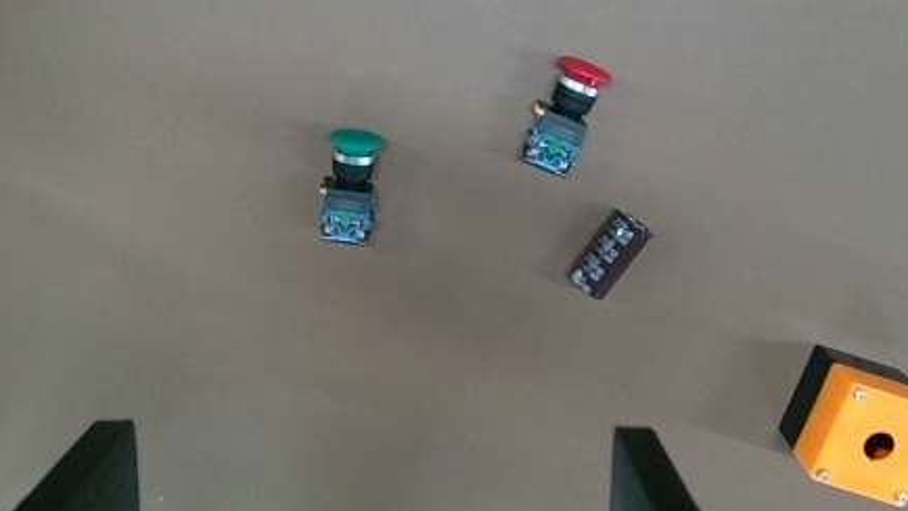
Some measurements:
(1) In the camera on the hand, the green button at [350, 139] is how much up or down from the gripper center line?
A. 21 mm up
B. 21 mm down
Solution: A.
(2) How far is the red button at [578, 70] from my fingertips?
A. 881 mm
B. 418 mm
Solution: B.
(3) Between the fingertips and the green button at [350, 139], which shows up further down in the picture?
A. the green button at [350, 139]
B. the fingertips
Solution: B.
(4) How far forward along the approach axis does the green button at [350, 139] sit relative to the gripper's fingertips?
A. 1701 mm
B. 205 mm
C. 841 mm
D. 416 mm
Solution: D.
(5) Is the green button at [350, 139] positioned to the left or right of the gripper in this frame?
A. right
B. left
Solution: B.
